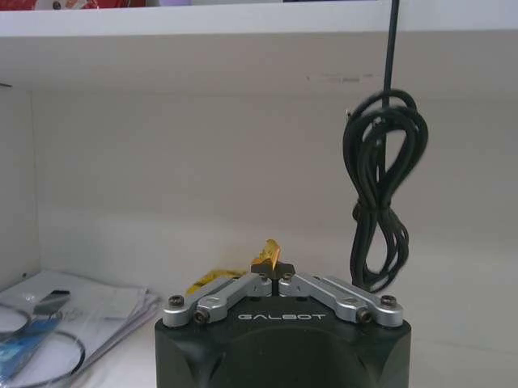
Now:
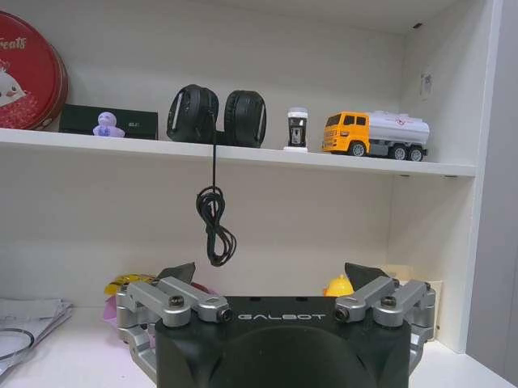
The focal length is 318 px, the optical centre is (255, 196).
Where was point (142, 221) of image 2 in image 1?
[245, 193]
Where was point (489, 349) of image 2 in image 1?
out of view
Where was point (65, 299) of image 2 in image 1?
[151, 290]
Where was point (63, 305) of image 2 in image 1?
[146, 300]
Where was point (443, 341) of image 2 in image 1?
out of view
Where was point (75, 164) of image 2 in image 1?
[159, 110]
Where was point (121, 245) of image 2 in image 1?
[216, 226]
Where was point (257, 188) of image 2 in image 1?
[439, 142]
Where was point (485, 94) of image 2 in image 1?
out of view
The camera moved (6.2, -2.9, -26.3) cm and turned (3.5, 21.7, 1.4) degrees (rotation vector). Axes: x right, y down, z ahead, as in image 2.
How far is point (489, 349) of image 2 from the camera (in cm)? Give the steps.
Same point in image 1: out of view, so can't triangulate
Estimated depth: about 75.3 cm
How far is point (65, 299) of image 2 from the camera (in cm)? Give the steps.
Same point in image 1: (151, 290)
Lens distortion: small
With the camera's turn undone = (151, 290) rotated by (-3.5, -21.7, -1.4) degrees = (-12, 342)
Parallax in x = -12 - 65 = -77 px
Pixels from centre = -12 - 255 = -267 px
Depth = (focal length * move right - pixels from centre * move ahead) / parallax = (318 * 6.2 - (-267) * (-26.3)) / (-77) = (1971.6 - 7022.1) / (-77) = -5050.5 / (-77) = 65.6 cm
